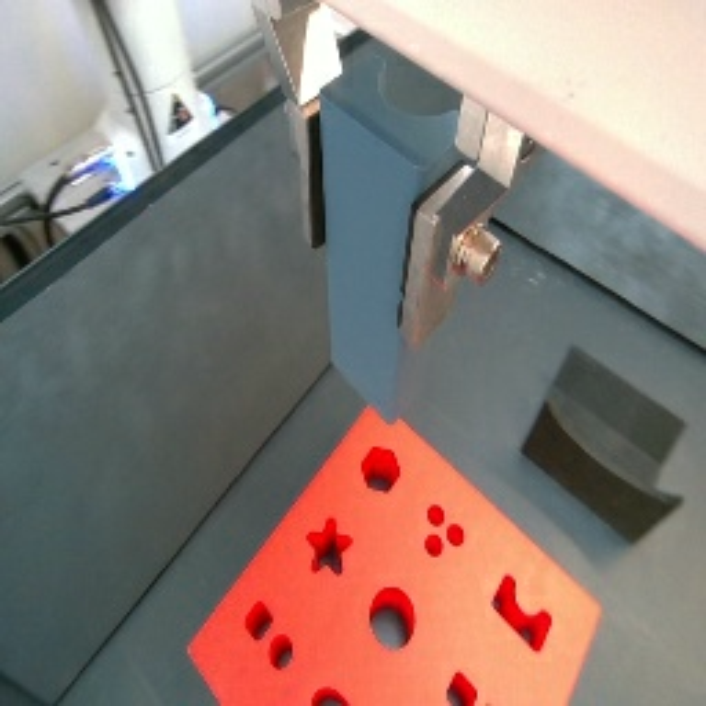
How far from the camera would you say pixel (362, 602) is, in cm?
34.1 cm
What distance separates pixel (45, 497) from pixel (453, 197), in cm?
37.7 cm
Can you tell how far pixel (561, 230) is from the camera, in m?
0.570 m
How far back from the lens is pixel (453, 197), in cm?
11.4 cm
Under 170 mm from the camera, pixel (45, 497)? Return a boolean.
false
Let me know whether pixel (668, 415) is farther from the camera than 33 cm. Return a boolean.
true
